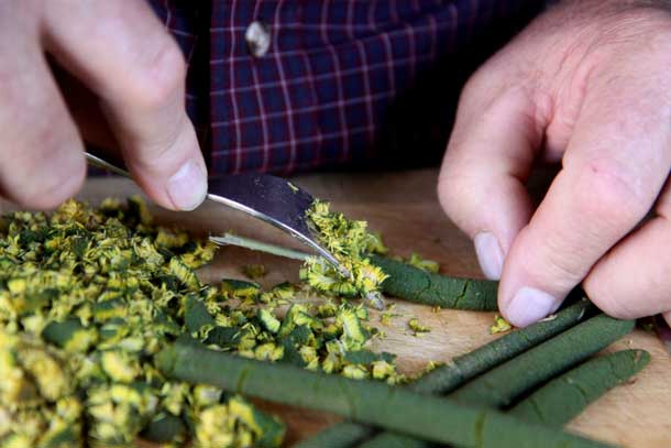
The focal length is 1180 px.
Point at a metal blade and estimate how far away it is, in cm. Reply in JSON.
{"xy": [271, 205], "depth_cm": 33.5}
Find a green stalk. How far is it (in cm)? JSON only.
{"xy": [402, 280], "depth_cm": 34.1}
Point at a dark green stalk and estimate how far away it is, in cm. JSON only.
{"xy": [543, 361], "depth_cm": 30.4}
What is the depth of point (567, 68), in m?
0.360
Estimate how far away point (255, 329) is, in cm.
31.4
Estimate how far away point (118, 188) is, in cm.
40.4
